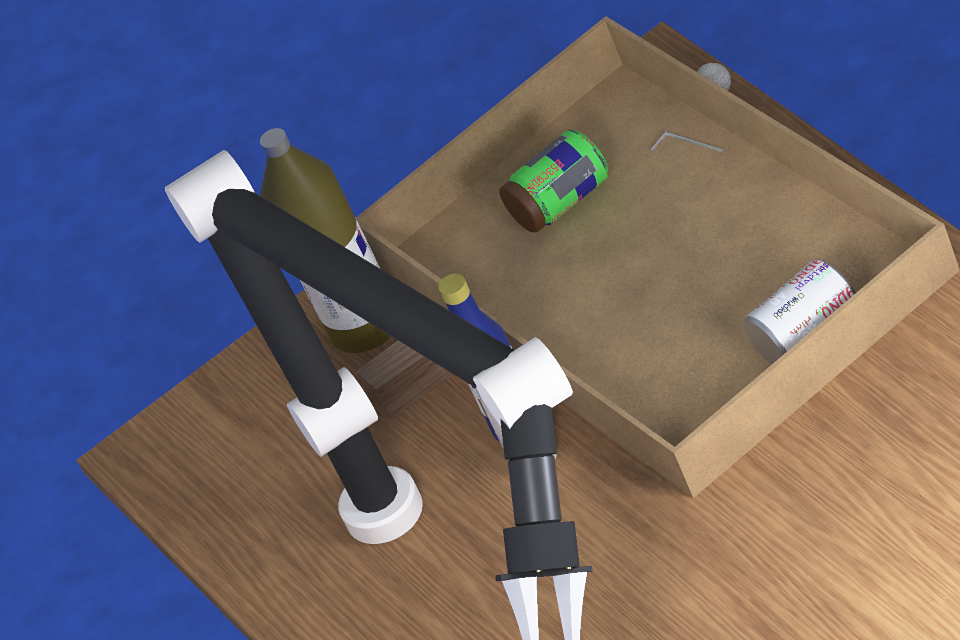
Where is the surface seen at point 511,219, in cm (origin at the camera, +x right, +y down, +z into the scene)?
(3.7, -11.7, 475.4)

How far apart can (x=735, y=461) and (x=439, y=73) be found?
2.116 metres

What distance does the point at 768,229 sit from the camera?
15.118 feet

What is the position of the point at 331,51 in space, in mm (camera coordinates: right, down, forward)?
(-238, -430, 6524)

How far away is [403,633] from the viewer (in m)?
4.370

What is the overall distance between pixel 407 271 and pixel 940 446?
2.321ft

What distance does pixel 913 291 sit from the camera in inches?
174.89

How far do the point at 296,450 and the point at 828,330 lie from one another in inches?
25.19

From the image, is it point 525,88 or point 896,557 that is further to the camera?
point 525,88

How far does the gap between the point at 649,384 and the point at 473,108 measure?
1.874 m

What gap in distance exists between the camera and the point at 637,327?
179.84 inches

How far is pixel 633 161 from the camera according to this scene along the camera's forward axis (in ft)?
15.601

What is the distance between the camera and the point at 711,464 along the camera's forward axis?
14.318 ft

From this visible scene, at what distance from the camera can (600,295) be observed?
462.1 centimetres

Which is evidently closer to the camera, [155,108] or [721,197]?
[721,197]

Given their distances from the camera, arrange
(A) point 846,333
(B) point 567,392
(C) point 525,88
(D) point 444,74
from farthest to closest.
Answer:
(D) point 444,74
(C) point 525,88
(A) point 846,333
(B) point 567,392

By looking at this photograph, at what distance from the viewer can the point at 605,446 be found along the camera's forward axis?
4463mm
